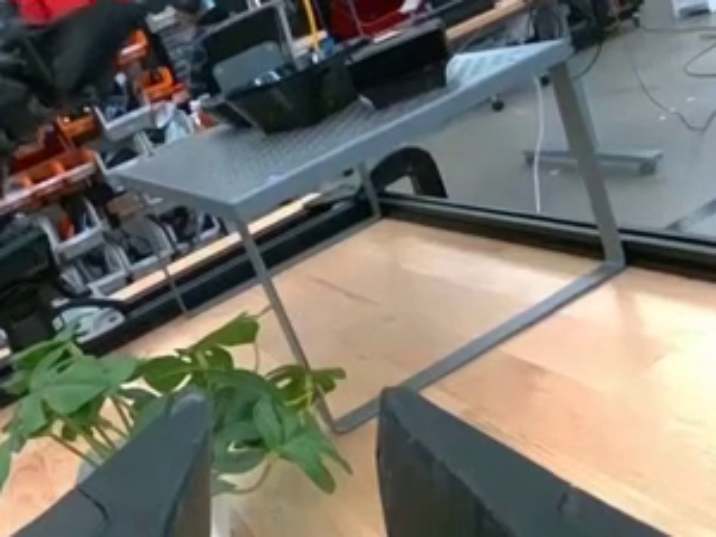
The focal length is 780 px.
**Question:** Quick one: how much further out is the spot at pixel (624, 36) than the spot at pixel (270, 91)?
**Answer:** about 391.7 cm

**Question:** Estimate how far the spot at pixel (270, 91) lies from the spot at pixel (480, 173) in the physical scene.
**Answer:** about 291.7 cm

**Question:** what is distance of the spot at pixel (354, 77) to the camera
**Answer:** about 48.8 cm

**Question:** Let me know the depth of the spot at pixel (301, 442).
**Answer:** about 30.9 cm

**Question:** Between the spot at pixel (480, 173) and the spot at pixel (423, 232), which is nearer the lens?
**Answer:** the spot at pixel (423, 232)

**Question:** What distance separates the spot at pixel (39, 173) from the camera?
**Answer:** about 213.8 cm

